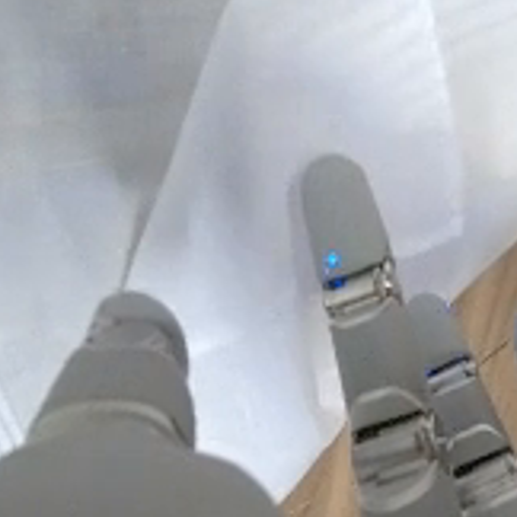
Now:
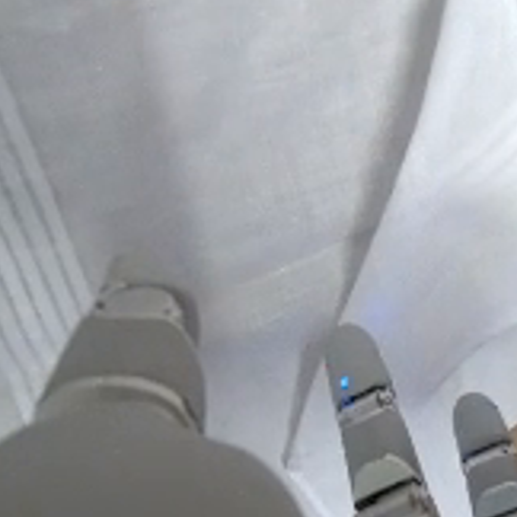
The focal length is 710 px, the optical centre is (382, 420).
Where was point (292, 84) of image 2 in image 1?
out of view
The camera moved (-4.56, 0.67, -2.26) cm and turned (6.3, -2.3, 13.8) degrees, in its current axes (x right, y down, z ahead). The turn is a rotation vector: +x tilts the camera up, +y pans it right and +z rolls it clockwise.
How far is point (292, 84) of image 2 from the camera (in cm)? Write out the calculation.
Same point in image 1: out of view, so can't triangulate
Depth by eye ≈ 18.4 cm
